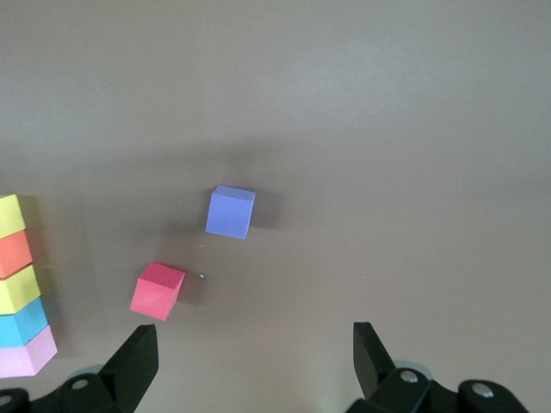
Would lifting the yellow block at (20, 290) straight up in the picture leave it on the left side of the image? yes
Moving a pointer rightward across the image, is the violet-looking cube at (230, 210) reached after the orange block at (15, 257)? yes
If the light blue block at (20, 327) slid sideways at a constant speed, which way, left or right, would get it out of the photo later? right
Shifting the violet-looking cube at (230, 210) which way, right or left in the camera view, would widen the horizontal gap between it and the yellow block at (20, 290)? right
